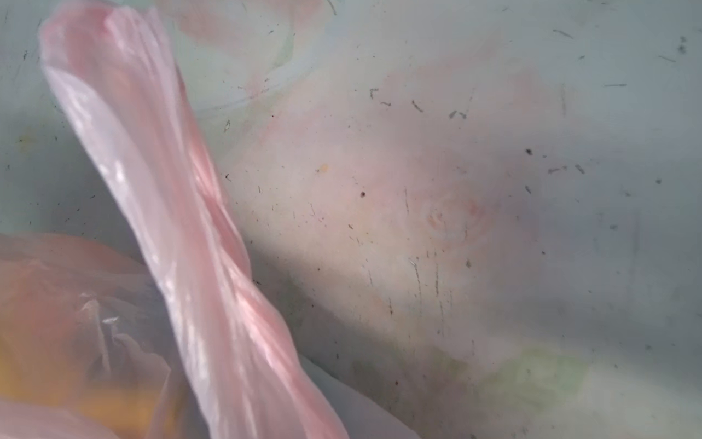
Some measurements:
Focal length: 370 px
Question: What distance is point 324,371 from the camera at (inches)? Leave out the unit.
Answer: 8.3

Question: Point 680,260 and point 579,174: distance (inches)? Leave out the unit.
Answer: 2.3

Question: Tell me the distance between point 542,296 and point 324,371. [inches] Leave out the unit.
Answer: 5.0

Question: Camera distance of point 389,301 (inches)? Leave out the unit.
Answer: 8.4

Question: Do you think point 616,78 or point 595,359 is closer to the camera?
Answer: point 595,359

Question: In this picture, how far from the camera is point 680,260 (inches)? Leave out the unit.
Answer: 7.3

